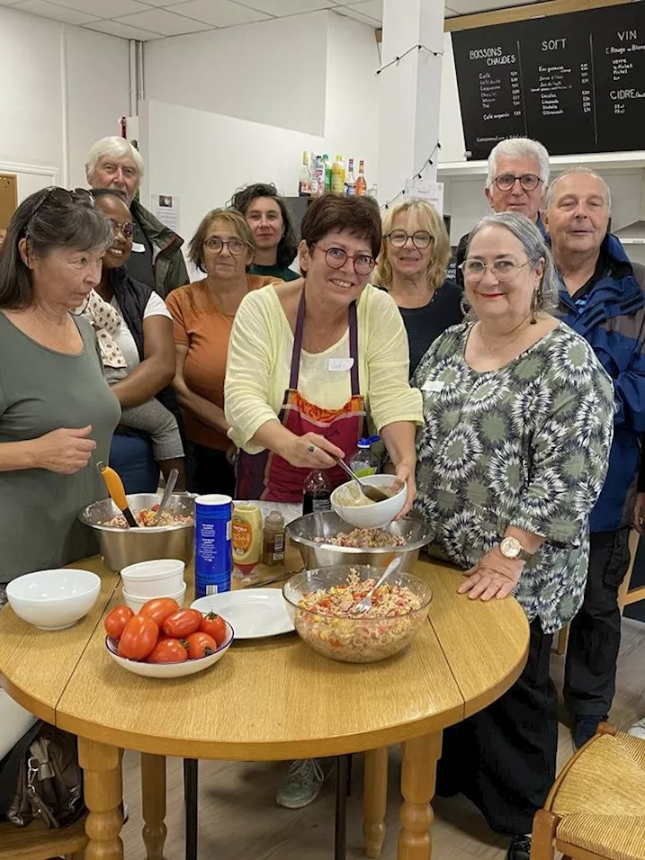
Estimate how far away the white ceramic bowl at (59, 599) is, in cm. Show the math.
Edges: (7, 600), (100, 589)
True size ≈ 16.9 cm
Size in the image = √((100 - 7)² + (600 - 589)²) = 94 px
Focal length ≈ 840 px
Depth = focal length · true size / size in the image = 840 · 16.9 / 94 = 151.0 cm
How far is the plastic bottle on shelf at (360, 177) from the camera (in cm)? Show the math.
Edges: (361, 160), (361, 196)
True size ≈ 24.8 cm
Size in the image = 196 - 160 = 36 px
Depth = focal length · true size / size in the image = 840 · 24.8 / 36 = 578.7 cm
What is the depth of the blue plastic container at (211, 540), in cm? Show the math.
Edges: (213, 494), (213, 594)
True size ≈ 19.5 cm
Size in the image = 594 - 494 = 100 px
Depth = focal length · true size / size in the image = 840 · 19.5 / 100 = 163.8 cm
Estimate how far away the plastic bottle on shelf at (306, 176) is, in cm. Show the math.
Edges: (305, 151), (305, 195)
True size ≈ 29.7 cm
Size in the image = 195 - 151 = 44 px
Depth = focal length · true size / size in the image = 840 · 29.7 / 44 = 567.0 cm
